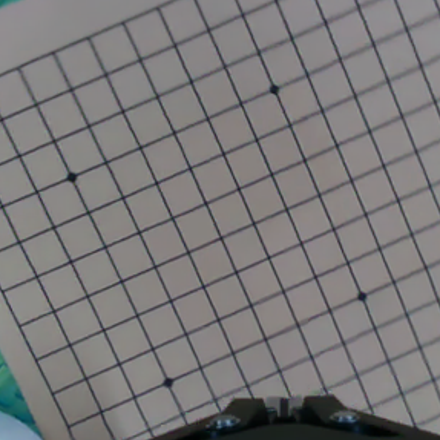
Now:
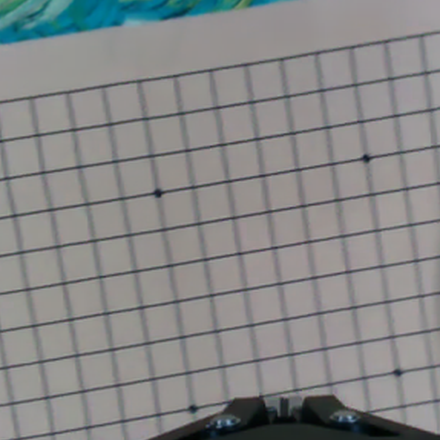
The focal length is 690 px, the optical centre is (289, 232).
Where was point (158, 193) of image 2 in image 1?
[277, 90]
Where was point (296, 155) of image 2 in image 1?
[402, 14]
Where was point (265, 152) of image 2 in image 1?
[372, 19]
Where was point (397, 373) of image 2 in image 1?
out of view
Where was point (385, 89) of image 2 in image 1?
out of view
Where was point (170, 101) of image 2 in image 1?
out of view
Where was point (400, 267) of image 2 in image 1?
out of view
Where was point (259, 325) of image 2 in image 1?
[406, 197]
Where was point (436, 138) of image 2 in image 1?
out of view
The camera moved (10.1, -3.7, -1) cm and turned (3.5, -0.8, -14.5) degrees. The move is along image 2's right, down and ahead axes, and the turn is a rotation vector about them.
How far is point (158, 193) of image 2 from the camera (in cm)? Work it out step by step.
Match in image 1: (277, 90)
Lens distortion: small
Corrected for the turn = (277, 90) rotated by (-3.5, 0.8, 14.5) degrees = (317, 136)
Shift in x = 317 − 158 = 159 px
Pixels from centre = 317 − 289 = 28 px
Depth = (focal length × move right − pixels from centre × move ahead) / shift = (690 × 10.1 − 28 × (-1)) / 159 = (6969 − (-28)) / 159 = 6997 / 159 = 44.0 cm
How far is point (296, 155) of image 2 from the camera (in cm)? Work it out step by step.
Match in image 1: (402, 14)
Lens distortion: small
Corrected for the turn = (402, 14) rotated by (-3.5, 0.8, 14.5) degrees = (455, 94)
Shift in x = 455 − 296 = 159 px
Pixels from centre = 455 − 289 = 166 px
Depth = (focal length × move right − pixels from centre × move ahead) / shift = (690 × 10.1 − 166 × (-1)) / 159 = (6969 − (-166)) / 159 = 7135 / 159 = 44.9 cm
